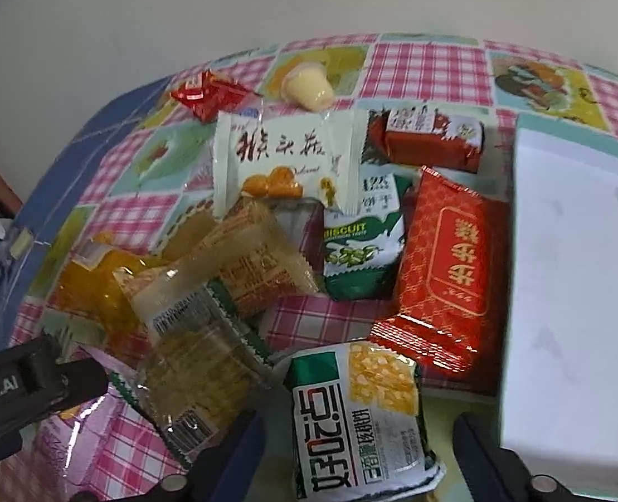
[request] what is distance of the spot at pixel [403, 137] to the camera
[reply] roughly 21.2 cm
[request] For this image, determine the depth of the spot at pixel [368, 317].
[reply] roughly 16.8 cm
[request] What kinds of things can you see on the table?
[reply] Packaged snacks, a small jelly-like cup, a white tray
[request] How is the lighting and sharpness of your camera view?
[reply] The lighting is soft and a bit dim, and the picture is slightly grainy but clear enough to read the larger print.
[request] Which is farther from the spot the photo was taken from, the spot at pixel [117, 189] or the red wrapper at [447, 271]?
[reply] the spot at pixel [117, 189]
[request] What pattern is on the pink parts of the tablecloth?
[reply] Pink and white checks
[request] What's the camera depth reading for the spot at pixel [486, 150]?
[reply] roughly 22.2 cm
